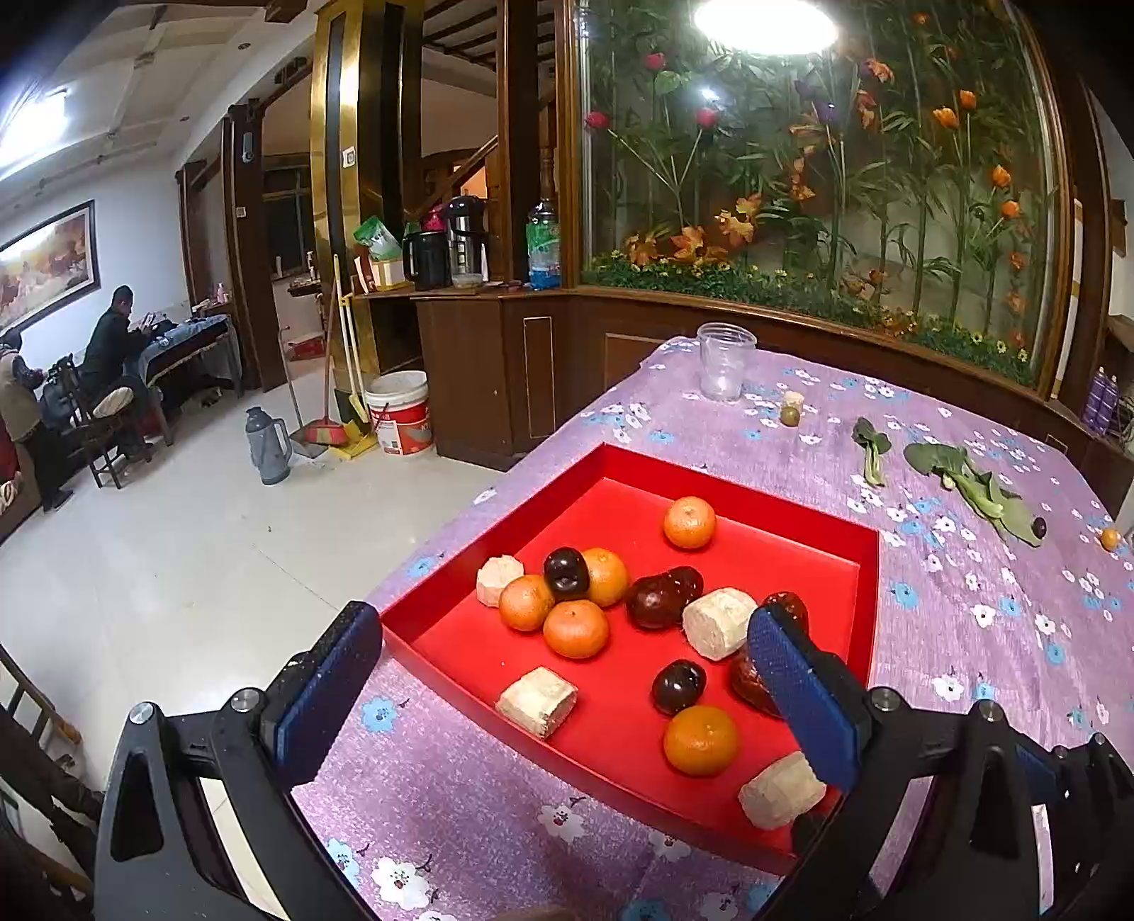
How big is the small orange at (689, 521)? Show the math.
Real size ≈ 3.6 cm
Opposite edges: (689, 496), (689, 549)
Apparent size = 549 - 496 = 53 px
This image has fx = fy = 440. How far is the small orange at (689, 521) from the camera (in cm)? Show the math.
Distance from the camera = focal length · real size / apparent size = 440 · 3.6 / 53 = 29.9 cm
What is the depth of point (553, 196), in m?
1.385
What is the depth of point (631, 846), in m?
0.134
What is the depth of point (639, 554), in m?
0.295
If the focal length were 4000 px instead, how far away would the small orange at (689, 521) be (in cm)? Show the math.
Distance from the camera = focal length · real size / apparent size = 4000 · 3.6 / 53 = 271.7 cm
